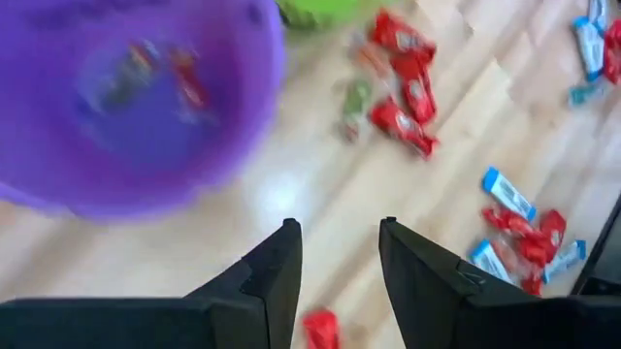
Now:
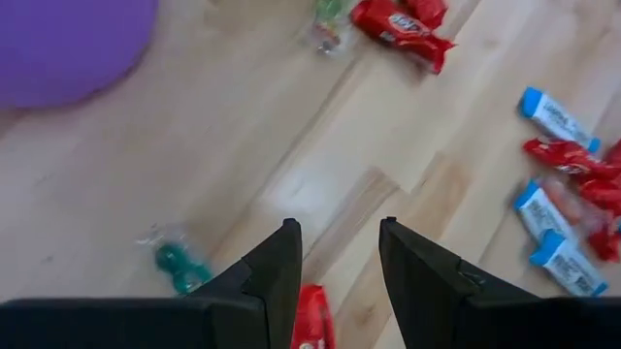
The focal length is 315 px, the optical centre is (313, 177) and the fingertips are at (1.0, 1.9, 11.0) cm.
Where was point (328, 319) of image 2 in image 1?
[337, 337]
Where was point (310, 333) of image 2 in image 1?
[325, 348]
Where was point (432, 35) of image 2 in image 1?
[423, 133]
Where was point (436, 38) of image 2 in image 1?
[425, 135]
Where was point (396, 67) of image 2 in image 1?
[397, 153]
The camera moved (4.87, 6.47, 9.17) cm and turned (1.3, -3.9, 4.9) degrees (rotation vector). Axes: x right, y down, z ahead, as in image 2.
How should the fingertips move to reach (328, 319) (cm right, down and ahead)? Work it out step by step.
In image 1: (337, 337)
Lens distortion: small
Corrected for the turn = (337, 337) rotated by (-1.3, 3.9, -4.9) degrees = (373, 344)
Shift in x = 373 − 328 = 45 px
Pixels from centre = 373 − 313 = 60 px
Depth = (focal length × move right − pixels from centre × move ahead) ÷ shift = (315 × 4.87 − 60 × 9.17) ÷ 45 = (1534.05 − 550.2) ÷ 45 = 983.85 ÷ 45 = 21.9 cm
Right of the camera = (x − centre x) × depth ÷ focal length = (328 − 313) × 21.9 ÷ 315 = 1.0 cm
Down from the camera = (y − centre y) × depth ÷ focal length = (319 − 177) × 21.9 ÷ 315 = 9.9 cm
From the fingertips = (right, down, depth) − fingertips = (1.0, 9.9, 21.9) − (1.0, 1.9, 11.0) = (0.0, 8.0, 10.9) cm
Between the fingers? no
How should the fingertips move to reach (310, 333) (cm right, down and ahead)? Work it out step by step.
In image 1: (325, 348)
Lens distortion: small
Corrected for the turn = (325, 348) rotated by (-1.3, 3.9, -4.9) degrees = (362, 356)
Shift in x = 362 − 310 = 52 px
Pixels from centre = 362 − 313 = 49 px
Depth = (focal length × move right − pixels from centre × move ahead) ÷ shift = (315 × 4.87 − 49 × 9.17) ÷ 52 = (1534.05 − 449.33) ÷ 52 = 1084.72 ÷ 52 = 20.9 cm
Right of the camera = (x − centre x) × depth ÷ focal length = (310 − 313) × 20.9 ÷ 315 = -0.2 cm
Down from the camera = (y − centre y) × depth ÷ focal length = (333 − 177) × 20.9 ÷ 315 = 10.4 cm
From the fingertips = (right, down, depth) − fingertips = (-0.2, 10.4, 20.9) − (1.0, 1.9, 11.0) = (-1.2, 8.5, 9.9) cm
Between the fingers? no
